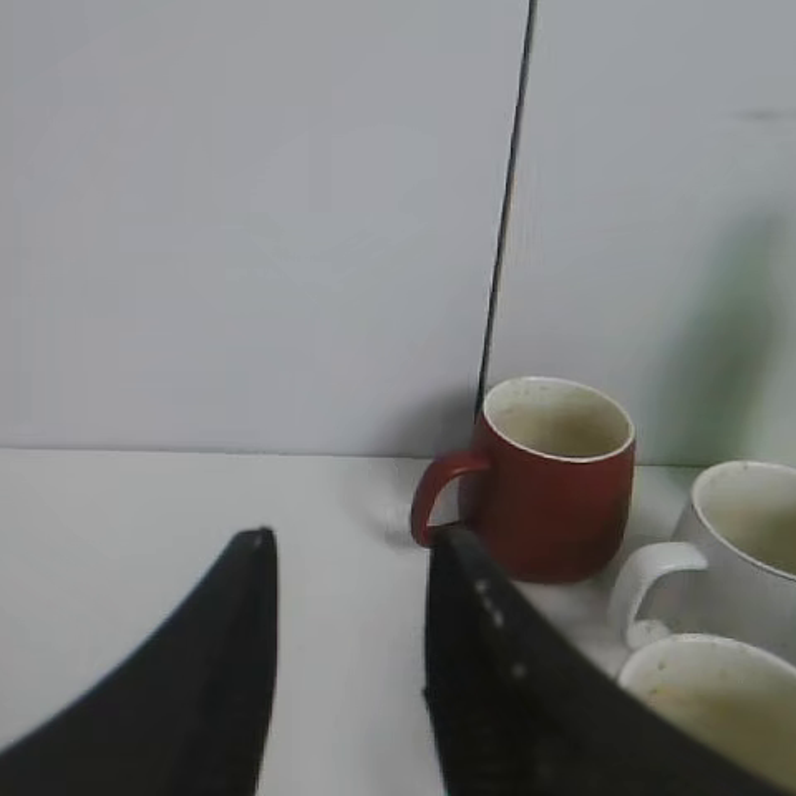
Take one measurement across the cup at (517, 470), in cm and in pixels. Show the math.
Actual size ≈ 9.1 cm
Edges: (458, 451), (627, 507)
Size in pixels = sqrt((627 - 458)^2 + (507 - 451)^2) = 178 px
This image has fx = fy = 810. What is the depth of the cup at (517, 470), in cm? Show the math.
Distance = focal length * actual size / size in pixels = 810 * 9.1 / 178 = 41.4 cm
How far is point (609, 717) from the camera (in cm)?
7.3
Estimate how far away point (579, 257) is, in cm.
46.7
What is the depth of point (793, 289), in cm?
47.8
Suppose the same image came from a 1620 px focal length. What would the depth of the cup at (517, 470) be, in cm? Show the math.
Distance = focal length * actual size / size in pixels = 1620 * 9.1 / 178 = 82.8 cm
